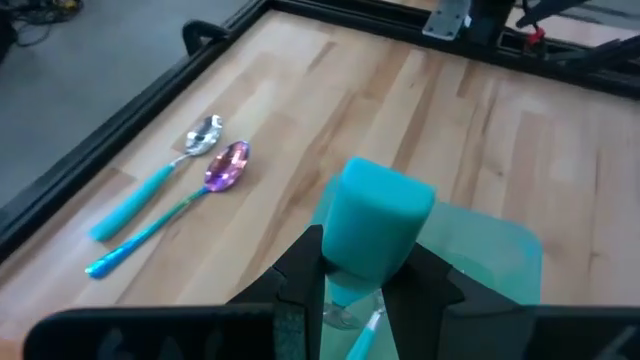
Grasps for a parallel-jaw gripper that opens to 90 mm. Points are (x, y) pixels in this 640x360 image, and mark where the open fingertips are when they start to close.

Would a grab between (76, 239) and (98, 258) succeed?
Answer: No

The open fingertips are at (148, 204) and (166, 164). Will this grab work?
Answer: No

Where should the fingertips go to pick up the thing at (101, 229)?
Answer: [[125, 194], [150, 208]]

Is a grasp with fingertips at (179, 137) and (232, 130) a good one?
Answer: Yes

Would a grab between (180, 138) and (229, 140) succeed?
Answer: Yes

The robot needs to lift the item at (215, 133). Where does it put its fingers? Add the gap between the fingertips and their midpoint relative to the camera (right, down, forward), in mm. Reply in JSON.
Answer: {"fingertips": [[182, 137], [227, 139]], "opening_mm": 59, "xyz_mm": [-149, -56, 409]}

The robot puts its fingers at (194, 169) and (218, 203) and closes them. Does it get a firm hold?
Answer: No

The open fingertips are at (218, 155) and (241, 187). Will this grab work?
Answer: Yes

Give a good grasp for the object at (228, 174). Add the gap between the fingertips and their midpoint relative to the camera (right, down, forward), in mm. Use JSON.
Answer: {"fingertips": [[221, 149], [246, 190]], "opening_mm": 72, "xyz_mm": [-105, -16, 379]}

